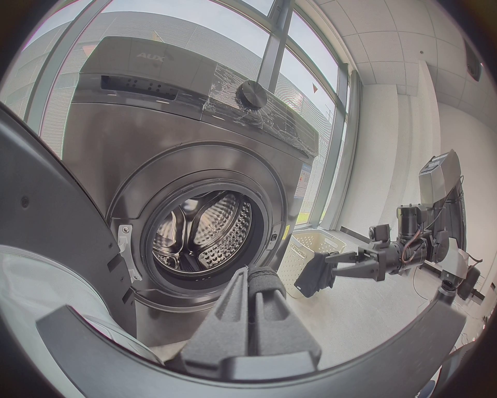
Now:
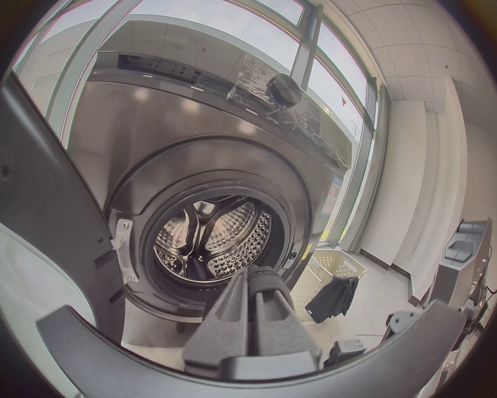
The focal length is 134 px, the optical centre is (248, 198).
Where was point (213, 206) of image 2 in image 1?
[196, 202]
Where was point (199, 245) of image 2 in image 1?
[188, 241]
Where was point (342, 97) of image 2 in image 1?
[313, 84]
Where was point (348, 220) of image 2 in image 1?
[326, 201]
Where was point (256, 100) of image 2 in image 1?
[228, 108]
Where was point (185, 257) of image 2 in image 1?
[177, 254]
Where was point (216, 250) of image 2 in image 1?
[205, 243]
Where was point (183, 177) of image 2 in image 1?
[172, 181]
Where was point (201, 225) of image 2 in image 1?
[187, 221]
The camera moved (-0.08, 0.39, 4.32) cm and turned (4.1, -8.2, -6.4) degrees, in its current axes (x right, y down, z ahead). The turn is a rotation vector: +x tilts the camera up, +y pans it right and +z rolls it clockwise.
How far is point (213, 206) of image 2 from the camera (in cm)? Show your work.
Same point in image 1: (196, 202)
Lens distortion: small
Corrected for the turn = (196, 202) rotated by (-4.1, 8.2, 6.4) degrees = (216, 207)
Parallax in x = 216 - 213 = 3 px, too small to triangulate
Estimated depth ≈ 50.3 cm
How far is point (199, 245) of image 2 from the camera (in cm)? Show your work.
Same point in image 1: (188, 241)
Lens distortion: too large to triangulate
Estimated depth ≈ 55.2 cm
